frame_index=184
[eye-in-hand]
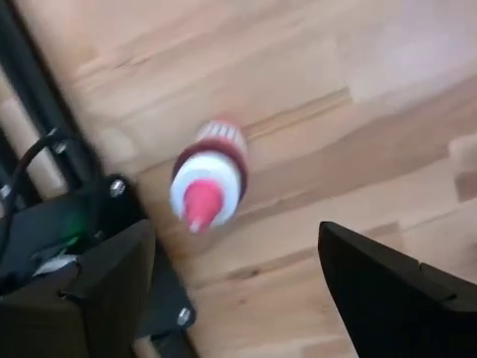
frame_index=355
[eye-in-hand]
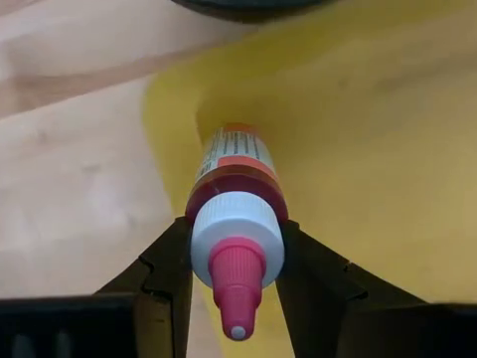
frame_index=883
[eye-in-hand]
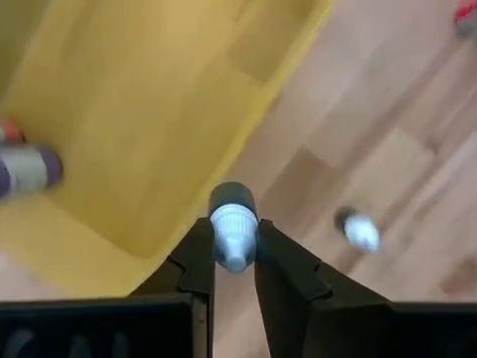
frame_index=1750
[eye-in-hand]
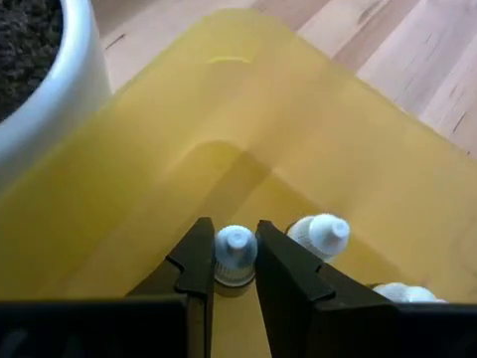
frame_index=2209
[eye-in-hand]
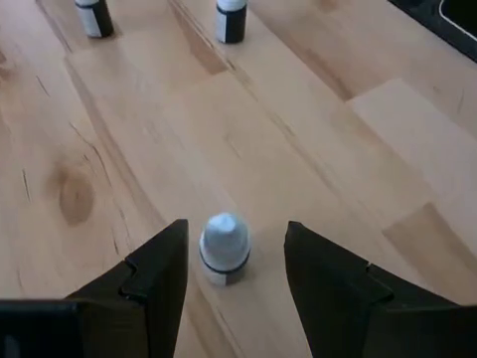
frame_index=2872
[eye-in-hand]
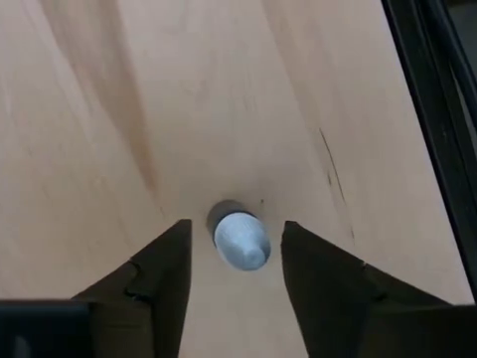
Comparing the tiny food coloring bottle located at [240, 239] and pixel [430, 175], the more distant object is pixel [430, 175].
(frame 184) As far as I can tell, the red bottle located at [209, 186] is 4.8 inches from the camera.
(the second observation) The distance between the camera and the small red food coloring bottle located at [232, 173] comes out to 4.2 inches.
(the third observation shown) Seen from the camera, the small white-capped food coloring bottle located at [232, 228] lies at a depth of 4.1 inches.
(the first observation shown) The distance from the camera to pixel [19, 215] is 8.2 inches.
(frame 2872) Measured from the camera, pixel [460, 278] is 7.0 inches away.
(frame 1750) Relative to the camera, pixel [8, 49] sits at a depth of 3.2 inches.
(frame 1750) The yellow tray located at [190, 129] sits 6.3 inches from the camera.
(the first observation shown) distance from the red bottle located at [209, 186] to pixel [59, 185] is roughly 6.2 inches
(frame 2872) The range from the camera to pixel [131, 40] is 5.3 inches.
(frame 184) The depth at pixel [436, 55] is 8.0 inches.
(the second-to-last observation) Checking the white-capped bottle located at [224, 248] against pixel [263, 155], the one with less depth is the white-capped bottle located at [224, 248].
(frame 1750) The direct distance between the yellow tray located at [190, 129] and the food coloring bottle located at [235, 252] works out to 3.3 inches.
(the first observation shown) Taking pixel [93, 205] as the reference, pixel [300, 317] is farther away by 2.4 inches.
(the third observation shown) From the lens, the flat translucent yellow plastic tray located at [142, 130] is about 9.8 inches away.
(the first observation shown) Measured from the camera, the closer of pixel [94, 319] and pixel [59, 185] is pixel [94, 319].
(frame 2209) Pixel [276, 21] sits 9.1 inches from the camera.
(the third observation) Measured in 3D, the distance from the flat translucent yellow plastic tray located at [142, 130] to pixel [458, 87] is 9.1 inches.
